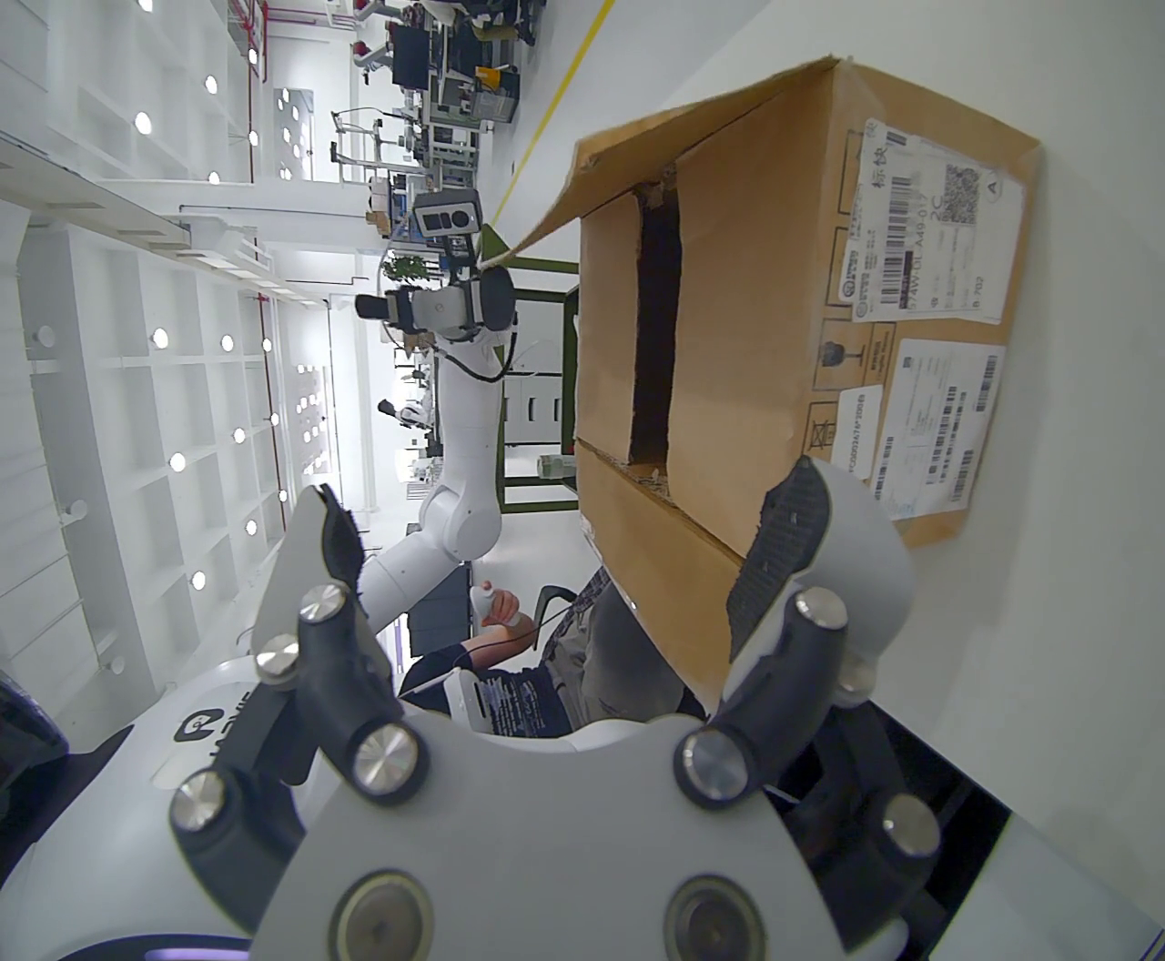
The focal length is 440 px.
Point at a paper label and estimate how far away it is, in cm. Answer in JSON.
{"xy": [944, 389], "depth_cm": 22.2}
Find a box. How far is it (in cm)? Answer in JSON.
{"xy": [803, 258], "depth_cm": 19.1}
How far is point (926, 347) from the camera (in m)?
0.211
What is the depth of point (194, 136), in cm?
485.7
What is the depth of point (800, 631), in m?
0.070
